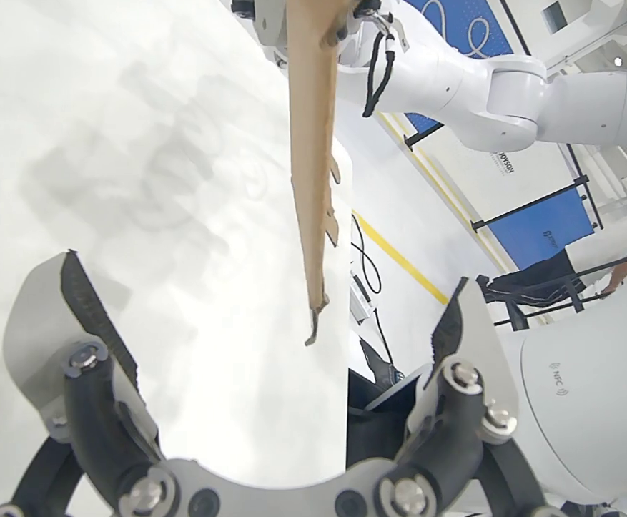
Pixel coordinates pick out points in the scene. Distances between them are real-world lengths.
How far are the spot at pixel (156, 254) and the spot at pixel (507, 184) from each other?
383.7 cm
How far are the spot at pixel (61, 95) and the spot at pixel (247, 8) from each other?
18.8 cm
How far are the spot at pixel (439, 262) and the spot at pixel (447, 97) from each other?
253.6 cm
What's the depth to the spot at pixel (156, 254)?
28.6 cm
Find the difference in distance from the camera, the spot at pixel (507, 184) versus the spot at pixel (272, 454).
316.3 cm
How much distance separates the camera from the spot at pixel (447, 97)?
39.8 cm
